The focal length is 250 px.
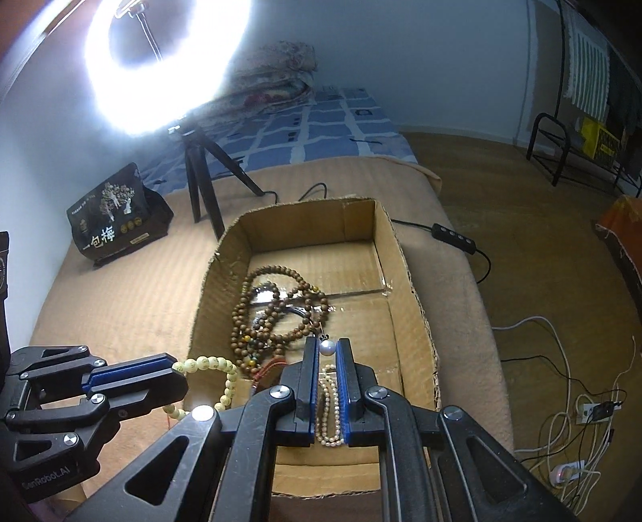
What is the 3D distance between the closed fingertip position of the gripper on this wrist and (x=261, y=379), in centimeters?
9.2

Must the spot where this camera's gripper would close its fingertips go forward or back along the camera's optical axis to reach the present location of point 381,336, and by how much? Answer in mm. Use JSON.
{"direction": "forward", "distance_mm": 93}

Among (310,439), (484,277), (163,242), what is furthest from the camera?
(484,277)

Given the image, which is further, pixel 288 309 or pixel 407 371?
pixel 288 309

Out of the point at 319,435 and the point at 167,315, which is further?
the point at 167,315

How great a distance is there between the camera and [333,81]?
1107 millimetres

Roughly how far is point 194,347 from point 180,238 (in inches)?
10.74

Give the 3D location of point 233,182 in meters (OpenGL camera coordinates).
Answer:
(-0.184, 0.198, -0.455)

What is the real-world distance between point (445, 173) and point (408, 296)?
109.6 cm

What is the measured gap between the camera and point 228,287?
24.6cm

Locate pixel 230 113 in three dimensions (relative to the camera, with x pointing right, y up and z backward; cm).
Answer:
(-40.0, 71.0, -83.4)

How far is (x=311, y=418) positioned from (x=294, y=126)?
2.645 ft

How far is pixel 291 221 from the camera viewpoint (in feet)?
0.913

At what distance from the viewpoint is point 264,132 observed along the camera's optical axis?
2.241 feet

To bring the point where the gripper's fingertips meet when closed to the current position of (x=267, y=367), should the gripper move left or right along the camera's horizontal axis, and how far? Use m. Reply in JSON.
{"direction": "left", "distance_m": 0.048}

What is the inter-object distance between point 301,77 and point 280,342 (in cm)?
99.1

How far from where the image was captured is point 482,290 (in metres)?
0.611

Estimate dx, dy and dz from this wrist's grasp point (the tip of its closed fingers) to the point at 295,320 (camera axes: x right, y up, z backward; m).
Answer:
(-0.029, -0.005, -0.116)

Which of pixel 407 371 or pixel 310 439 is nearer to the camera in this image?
pixel 310 439

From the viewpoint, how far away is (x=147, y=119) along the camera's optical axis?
0.697ft

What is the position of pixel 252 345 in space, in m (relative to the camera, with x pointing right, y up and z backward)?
(-0.067, -0.062, -0.221)

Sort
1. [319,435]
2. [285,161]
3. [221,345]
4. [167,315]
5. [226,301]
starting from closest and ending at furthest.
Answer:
1. [319,435]
2. [221,345]
3. [226,301]
4. [167,315]
5. [285,161]

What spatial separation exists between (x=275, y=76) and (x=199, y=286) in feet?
2.951

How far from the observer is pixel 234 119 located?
860mm

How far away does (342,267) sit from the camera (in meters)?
0.275

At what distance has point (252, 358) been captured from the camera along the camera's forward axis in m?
0.217

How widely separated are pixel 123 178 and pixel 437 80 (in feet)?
5.385
